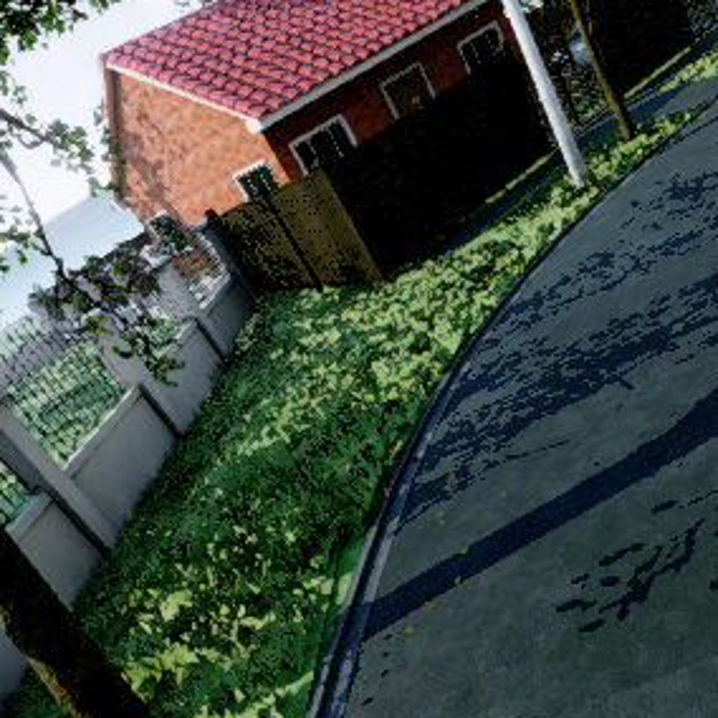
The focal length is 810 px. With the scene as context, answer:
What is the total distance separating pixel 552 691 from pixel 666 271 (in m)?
6.88

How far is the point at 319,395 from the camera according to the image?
511 inches

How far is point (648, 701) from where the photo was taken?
438 centimetres

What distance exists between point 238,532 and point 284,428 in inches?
119

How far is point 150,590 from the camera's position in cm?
924

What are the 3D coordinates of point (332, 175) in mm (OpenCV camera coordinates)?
(-368, -3413, 16977)

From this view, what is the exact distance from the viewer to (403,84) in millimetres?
25276

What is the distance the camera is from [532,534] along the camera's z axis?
6.65 metres

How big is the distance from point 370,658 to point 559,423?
3.24 m

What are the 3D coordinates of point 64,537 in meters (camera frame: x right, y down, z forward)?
(-3.89, 2.48, 11.38)

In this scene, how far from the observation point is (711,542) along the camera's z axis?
5.32 m

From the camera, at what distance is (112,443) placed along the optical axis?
13473 mm

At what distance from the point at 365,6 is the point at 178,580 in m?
21.3

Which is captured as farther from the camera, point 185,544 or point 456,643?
point 185,544

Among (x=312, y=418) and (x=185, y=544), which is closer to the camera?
(x=185, y=544)

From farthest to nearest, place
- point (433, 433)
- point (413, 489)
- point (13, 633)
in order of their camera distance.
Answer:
point (433, 433) → point (413, 489) → point (13, 633)

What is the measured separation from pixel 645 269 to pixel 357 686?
280 inches

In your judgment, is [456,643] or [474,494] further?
[474,494]

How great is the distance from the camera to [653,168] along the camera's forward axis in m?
15.1

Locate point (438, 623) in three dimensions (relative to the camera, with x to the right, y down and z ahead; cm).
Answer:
(64, 213, 625)

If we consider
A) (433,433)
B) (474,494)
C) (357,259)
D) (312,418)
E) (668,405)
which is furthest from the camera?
(357,259)

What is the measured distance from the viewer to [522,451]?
8.09 m

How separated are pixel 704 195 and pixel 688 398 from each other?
6059mm
